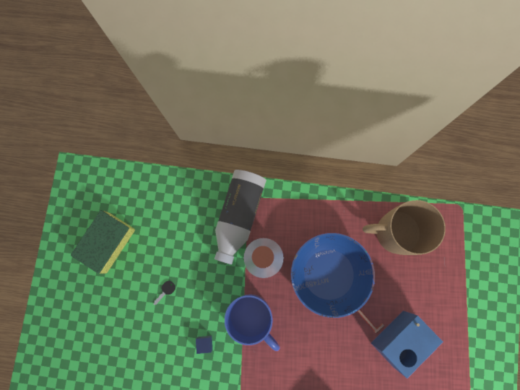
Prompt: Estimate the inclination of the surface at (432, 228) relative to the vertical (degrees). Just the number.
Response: 2

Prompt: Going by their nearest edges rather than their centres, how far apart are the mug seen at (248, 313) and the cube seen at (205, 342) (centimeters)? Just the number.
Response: 3.6

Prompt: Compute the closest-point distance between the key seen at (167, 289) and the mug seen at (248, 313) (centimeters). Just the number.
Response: 10.0

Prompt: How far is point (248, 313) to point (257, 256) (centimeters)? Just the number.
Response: 19.0

